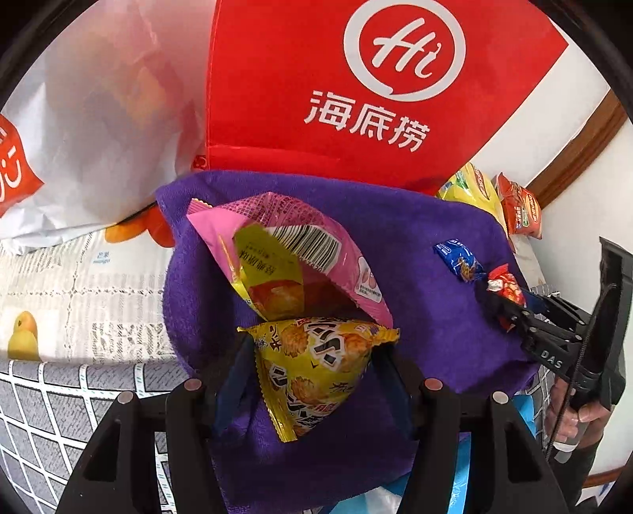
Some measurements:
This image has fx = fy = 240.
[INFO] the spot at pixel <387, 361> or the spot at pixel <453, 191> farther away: the spot at pixel <453, 191>
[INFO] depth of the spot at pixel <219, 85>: 0.103m
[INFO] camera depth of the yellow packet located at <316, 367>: 0.093m
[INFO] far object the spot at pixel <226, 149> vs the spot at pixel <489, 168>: the spot at pixel <489, 168>
